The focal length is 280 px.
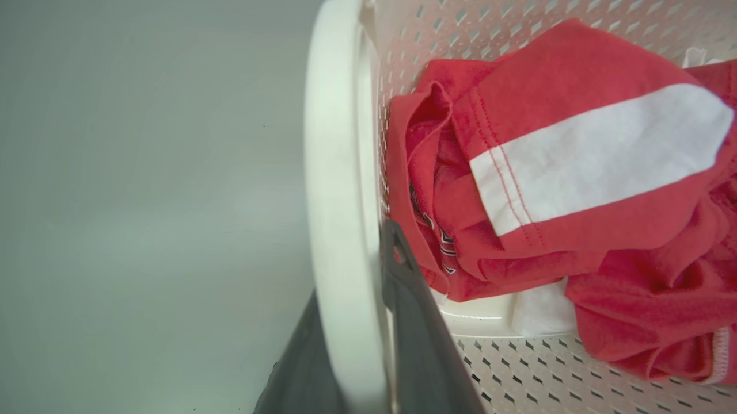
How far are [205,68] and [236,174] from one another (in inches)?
5.46

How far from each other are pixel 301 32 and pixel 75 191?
0.330 meters

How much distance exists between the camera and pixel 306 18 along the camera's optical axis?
0.340 meters

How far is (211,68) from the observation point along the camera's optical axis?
0.331 meters

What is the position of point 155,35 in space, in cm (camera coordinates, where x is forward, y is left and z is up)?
(32.2, 25.8, 22.4)

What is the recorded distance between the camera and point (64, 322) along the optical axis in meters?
0.294

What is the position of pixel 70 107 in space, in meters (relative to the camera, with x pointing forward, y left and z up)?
(0.313, 0.358, 0.136)

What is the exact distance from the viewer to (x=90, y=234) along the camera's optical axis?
30.7 centimetres

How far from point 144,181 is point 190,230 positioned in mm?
82

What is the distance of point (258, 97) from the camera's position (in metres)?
0.335

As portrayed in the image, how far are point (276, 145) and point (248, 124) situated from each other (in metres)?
0.045

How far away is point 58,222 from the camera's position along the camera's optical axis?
1.003ft

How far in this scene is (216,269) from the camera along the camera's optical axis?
0.308 m

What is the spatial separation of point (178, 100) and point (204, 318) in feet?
0.845

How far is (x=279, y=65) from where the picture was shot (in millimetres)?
337

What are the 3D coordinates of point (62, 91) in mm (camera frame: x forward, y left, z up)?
(312, 369, 157)

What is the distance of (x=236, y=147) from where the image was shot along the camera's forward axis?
1.078 feet

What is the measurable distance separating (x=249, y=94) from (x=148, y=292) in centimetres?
25.6
